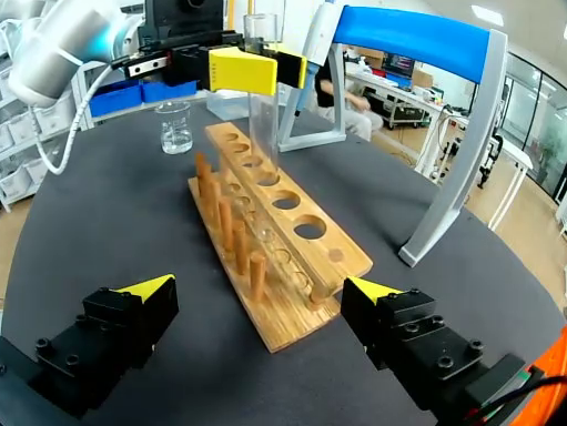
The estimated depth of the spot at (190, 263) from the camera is 9 inches.
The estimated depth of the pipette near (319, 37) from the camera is 10 inches.
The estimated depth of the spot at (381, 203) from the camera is 13 inches.
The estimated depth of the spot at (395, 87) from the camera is 61 inches.
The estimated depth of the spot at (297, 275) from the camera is 8 inches.
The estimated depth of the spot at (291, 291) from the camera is 8 inches.
